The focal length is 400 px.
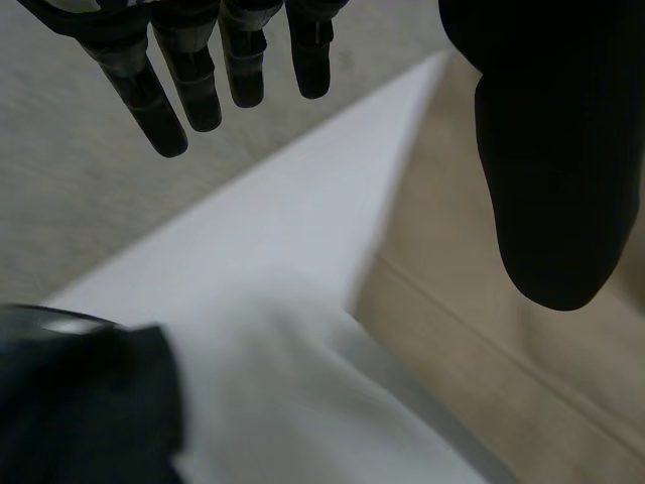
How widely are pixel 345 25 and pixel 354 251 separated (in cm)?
43.6

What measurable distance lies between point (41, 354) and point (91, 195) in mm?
318

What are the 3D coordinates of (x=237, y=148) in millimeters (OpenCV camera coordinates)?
(-126, -141, 577)

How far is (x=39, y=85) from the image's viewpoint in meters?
0.429

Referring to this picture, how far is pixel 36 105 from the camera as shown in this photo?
16.96 inches

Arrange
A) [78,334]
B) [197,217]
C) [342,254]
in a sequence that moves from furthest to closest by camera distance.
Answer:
[197,217] → [342,254] → [78,334]

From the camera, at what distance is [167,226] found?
1.726 ft

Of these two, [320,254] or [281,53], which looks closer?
[320,254]

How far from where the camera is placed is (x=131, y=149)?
49.6 cm

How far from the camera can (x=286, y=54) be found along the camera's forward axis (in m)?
0.586

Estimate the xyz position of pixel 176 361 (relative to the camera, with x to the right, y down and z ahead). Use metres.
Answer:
(-0.098, 0.077, 0.262)

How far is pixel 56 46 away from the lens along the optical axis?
0.429m

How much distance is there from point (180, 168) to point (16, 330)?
0.334m

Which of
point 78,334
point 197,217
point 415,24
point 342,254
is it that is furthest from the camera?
point 415,24

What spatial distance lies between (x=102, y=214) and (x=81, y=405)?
1.072 feet

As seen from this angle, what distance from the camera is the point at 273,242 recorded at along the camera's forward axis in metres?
0.428

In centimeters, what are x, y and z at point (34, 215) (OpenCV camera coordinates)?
(-33.3, -3.5, 45.3)

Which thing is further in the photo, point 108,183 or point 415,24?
point 415,24

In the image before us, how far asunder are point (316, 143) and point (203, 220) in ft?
0.677

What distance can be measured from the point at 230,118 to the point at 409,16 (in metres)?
0.397

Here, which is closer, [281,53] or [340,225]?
[340,225]

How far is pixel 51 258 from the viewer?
0.471 m

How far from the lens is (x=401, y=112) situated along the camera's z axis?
23.02 inches
